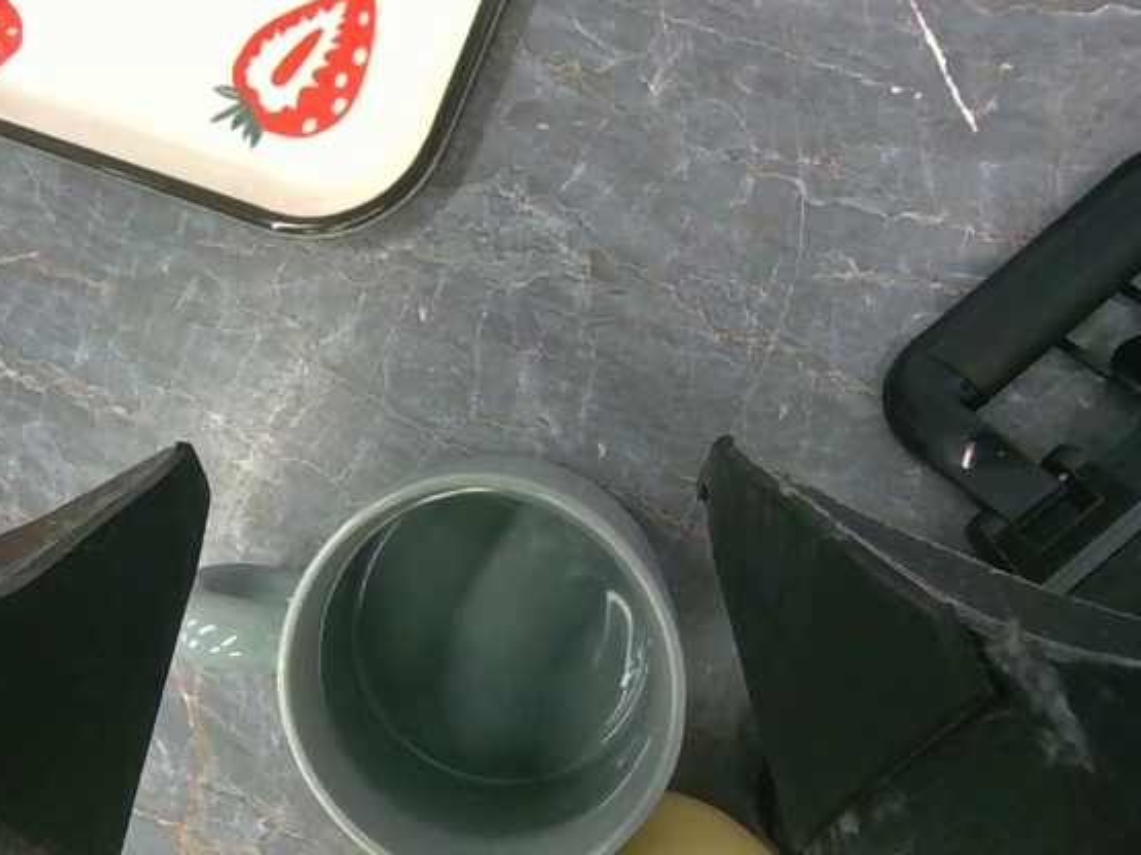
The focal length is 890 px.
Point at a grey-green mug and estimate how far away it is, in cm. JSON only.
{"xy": [469, 648], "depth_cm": 27.2}
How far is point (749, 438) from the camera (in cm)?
27.7
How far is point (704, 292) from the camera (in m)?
0.285
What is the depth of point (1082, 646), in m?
0.067
